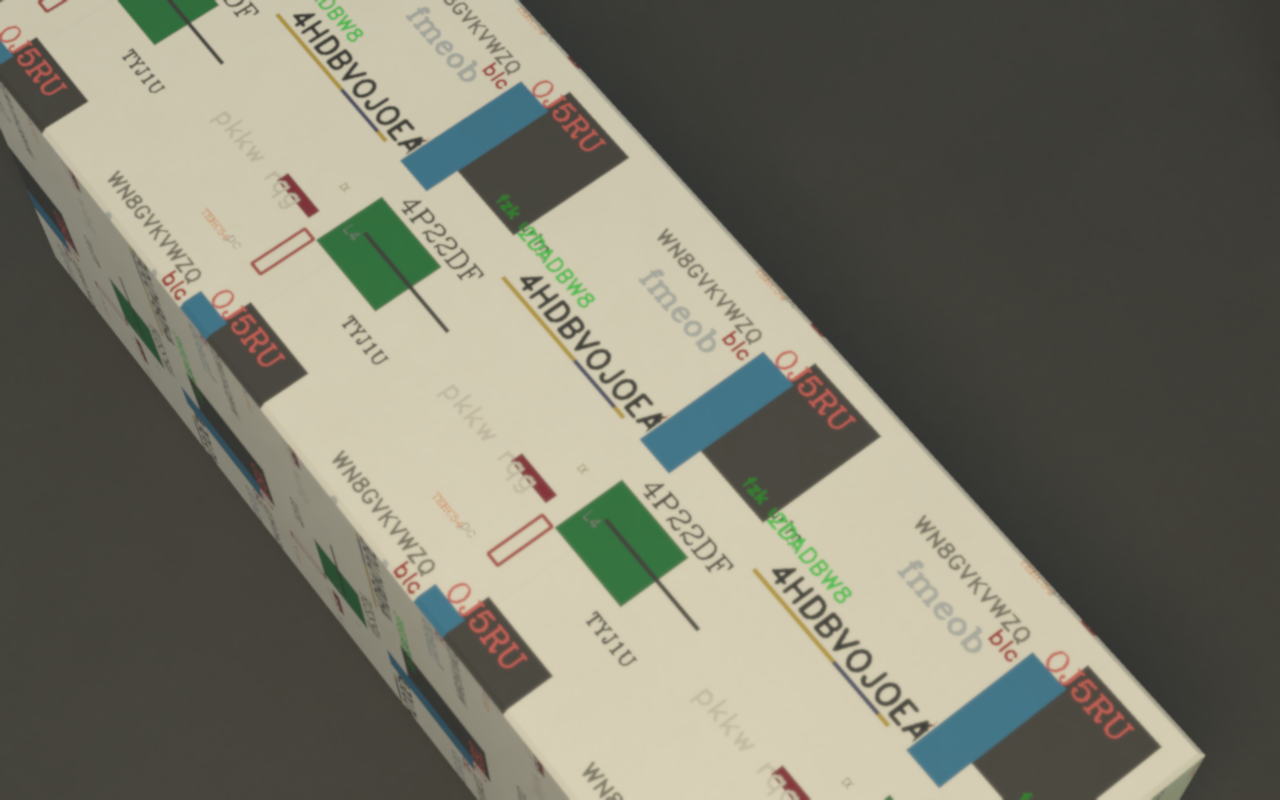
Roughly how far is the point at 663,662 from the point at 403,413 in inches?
2.06

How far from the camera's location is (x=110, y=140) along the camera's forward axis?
0.39 meters

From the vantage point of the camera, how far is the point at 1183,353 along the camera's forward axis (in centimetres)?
46.0

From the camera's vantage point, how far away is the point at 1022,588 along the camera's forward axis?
1.186ft

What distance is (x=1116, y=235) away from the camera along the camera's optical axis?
1.542 ft

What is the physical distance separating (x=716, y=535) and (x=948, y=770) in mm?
45

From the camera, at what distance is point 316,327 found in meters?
0.38

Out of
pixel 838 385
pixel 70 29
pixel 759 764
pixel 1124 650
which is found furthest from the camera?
pixel 1124 650

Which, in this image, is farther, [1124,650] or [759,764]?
[1124,650]

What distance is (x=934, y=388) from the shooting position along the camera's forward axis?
45.7 centimetres

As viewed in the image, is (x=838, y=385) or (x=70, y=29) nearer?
(x=838, y=385)

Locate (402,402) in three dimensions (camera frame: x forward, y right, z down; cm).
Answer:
(37.5, -3.4, 0.0)

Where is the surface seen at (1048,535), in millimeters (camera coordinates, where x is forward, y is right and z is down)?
(445, 69, 23)

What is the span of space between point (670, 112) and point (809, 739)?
0.16m

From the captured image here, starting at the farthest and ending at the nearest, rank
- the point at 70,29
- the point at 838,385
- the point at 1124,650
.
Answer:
the point at 1124,650
the point at 70,29
the point at 838,385

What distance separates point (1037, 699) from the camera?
0.35m

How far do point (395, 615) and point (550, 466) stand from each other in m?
0.03

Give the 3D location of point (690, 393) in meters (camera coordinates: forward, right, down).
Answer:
(0.375, 0.007, -0.001)

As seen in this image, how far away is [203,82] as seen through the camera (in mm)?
398

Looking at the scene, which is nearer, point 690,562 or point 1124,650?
point 690,562

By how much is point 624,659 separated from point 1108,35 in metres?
0.19

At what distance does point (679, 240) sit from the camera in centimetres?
38.6

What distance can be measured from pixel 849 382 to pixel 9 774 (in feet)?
0.51
